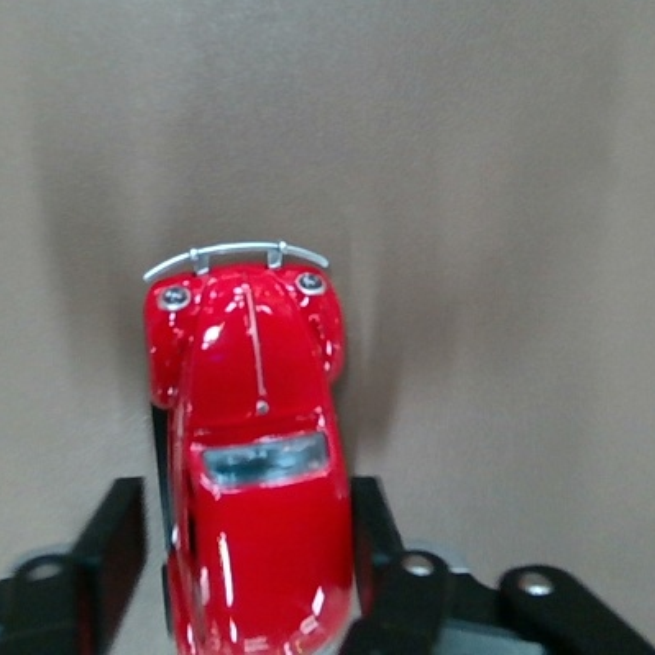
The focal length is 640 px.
Operator: How far are the fingers' ends from the red beetle toy? Give it in cm.
Robot: About 5.4 centimeters.
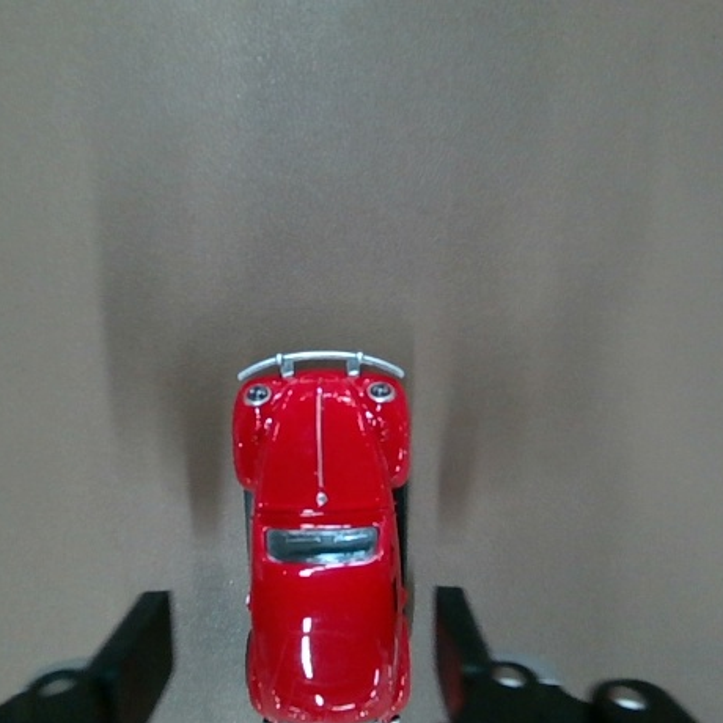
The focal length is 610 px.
Operator: How far are the fingers' ends from the toy at (322,433)? Give it in cm.
Robot: About 5.7 centimeters.
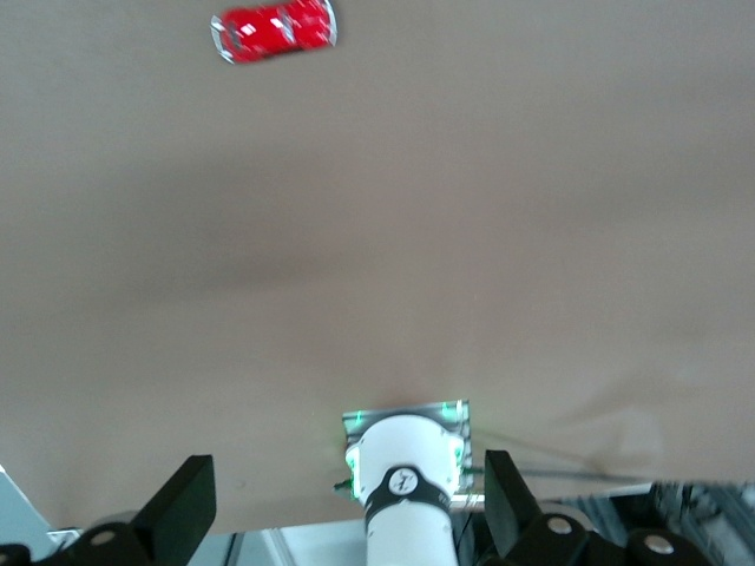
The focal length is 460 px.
Operator: How far are the fingers' ends from the red beetle toy? Give it in cm.
Robot: About 42.4 centimeters.
